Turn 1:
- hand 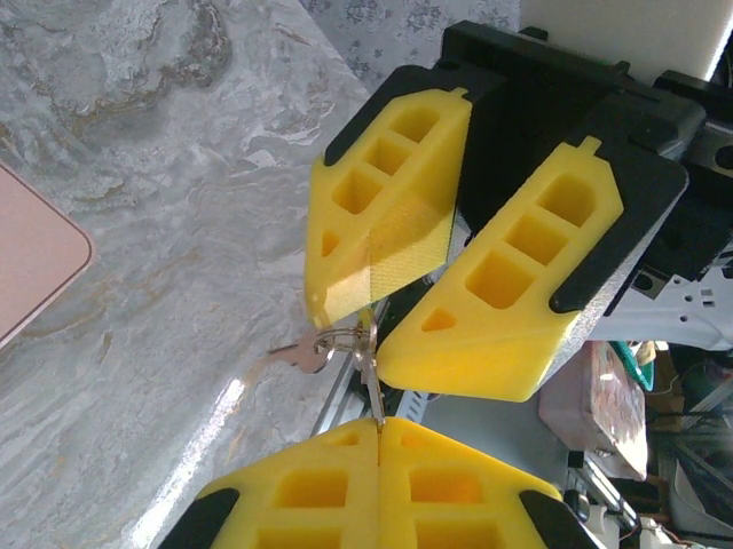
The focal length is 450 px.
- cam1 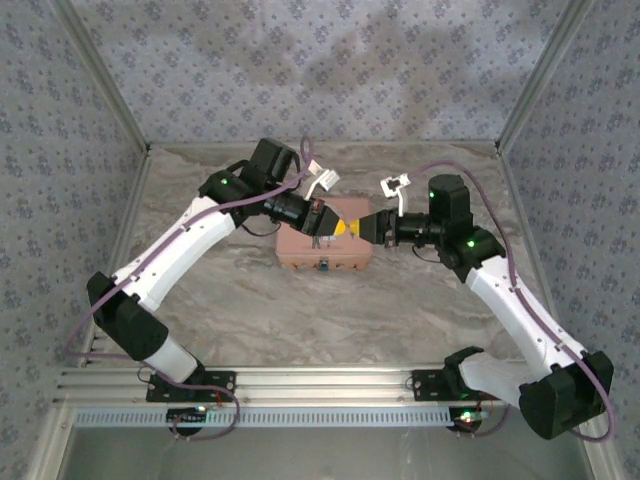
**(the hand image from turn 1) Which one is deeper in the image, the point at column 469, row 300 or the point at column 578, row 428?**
The point at column 578, row 428.

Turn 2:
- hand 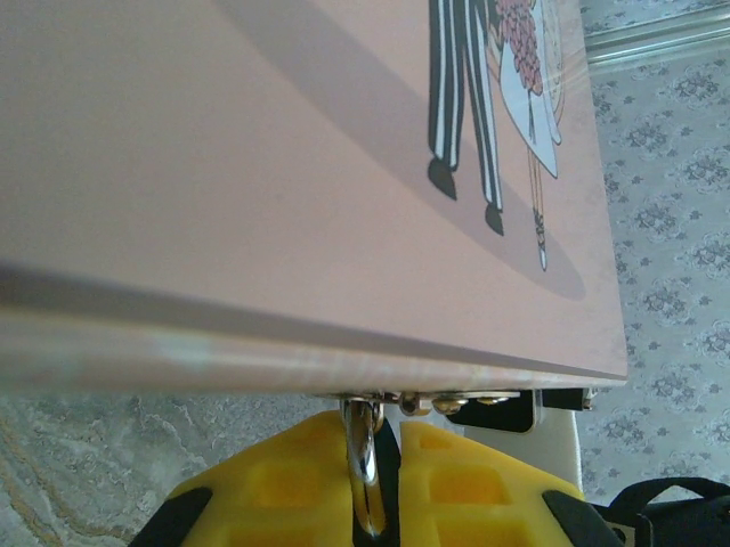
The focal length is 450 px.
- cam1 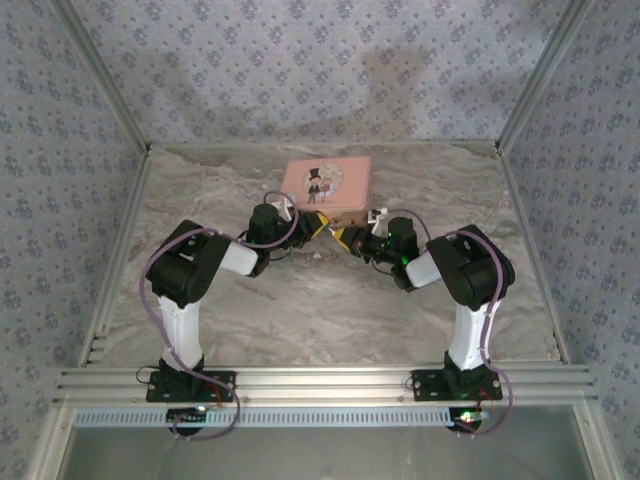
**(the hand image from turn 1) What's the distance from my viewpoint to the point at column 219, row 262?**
0.406 m.

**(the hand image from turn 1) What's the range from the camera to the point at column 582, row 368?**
0.757 m.

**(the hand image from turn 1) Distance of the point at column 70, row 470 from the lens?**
0.295 m.

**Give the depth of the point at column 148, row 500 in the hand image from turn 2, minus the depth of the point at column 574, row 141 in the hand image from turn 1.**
0.036 m.

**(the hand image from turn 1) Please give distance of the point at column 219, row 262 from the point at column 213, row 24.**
0.255 m.

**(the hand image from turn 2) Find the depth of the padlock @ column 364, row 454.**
0.067 m.

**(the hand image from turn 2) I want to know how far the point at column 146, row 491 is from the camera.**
0.135 m.

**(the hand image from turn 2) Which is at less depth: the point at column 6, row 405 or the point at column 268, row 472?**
The point at column 268, row 472.

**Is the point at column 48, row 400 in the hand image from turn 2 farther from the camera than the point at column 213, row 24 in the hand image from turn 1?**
No.

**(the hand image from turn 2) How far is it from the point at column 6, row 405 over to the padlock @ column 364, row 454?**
0.088 m.

